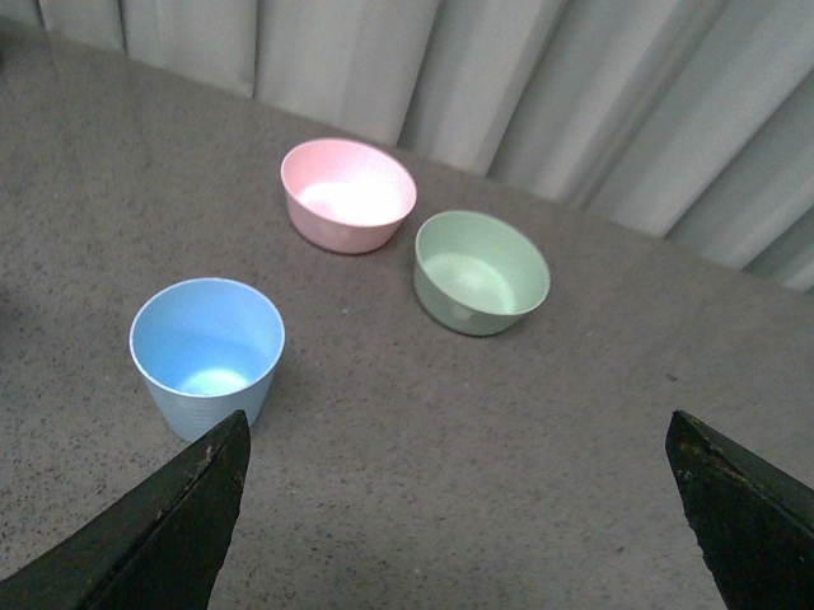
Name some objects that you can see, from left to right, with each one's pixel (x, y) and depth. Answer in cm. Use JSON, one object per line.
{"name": "light blue cup", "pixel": [205, 351], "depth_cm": 32.1}
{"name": "pink cup", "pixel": [344, 196], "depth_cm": 49.4}
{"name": "green cup", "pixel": [476, 273], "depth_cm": 47.0}
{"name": "white curtain", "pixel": [689, 123], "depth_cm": 54.8}

